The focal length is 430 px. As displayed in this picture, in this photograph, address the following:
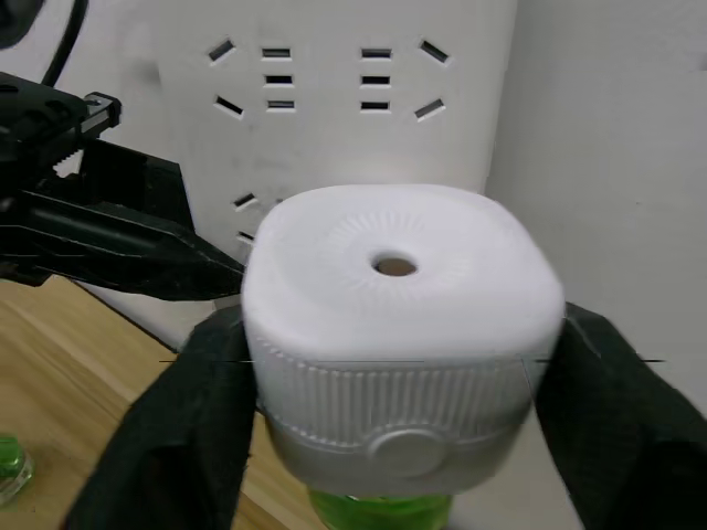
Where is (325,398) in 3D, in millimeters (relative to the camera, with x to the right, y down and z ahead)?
(-4, 21, 67)

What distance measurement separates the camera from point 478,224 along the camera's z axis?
0.090 m

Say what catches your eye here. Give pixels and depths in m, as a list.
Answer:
- mosquito repellent heater [392, 287]: 0.074 m

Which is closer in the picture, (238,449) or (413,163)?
(238,449)

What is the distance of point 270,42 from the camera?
0.098 metres

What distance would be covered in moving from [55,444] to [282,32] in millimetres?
403

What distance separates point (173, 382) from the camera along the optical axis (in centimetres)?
6.7

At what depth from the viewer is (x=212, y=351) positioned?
0.240 ft

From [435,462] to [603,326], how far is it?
0.038 metres

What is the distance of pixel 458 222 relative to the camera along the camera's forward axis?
9.2 cm

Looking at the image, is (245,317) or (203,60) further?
(203,60)

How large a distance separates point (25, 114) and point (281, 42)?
85 mm

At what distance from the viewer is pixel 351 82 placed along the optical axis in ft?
0.335

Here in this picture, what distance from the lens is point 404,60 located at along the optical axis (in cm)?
9.9

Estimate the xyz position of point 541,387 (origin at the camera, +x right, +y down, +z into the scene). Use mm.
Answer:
(37, 24, 84)

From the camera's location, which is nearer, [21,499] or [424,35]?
[424,35]

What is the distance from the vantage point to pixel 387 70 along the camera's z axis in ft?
0.330

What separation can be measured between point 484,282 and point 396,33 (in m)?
0.060
